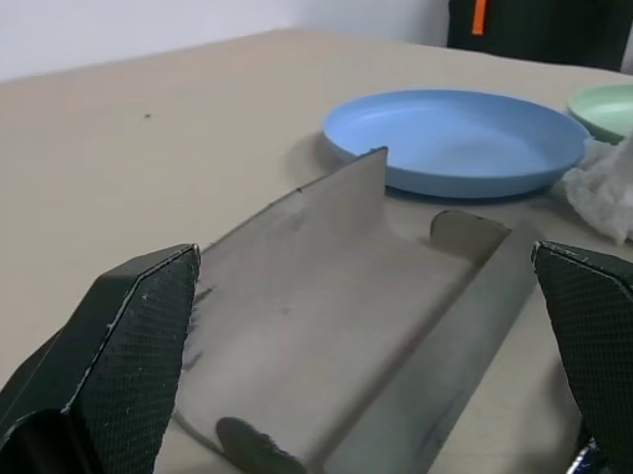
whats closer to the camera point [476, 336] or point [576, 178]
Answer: Point [476, 336]
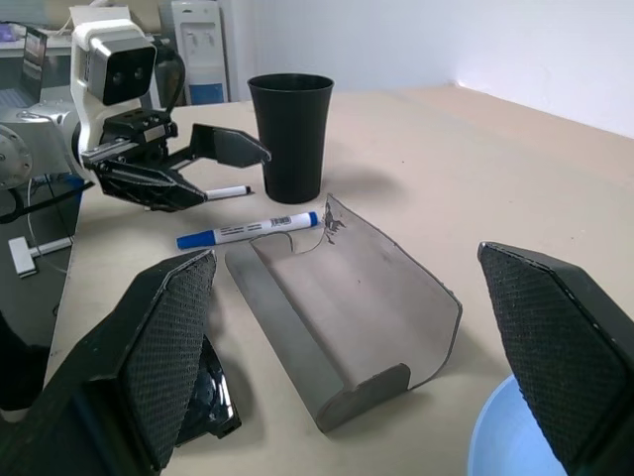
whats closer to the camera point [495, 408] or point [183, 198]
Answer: Point [495, 408]
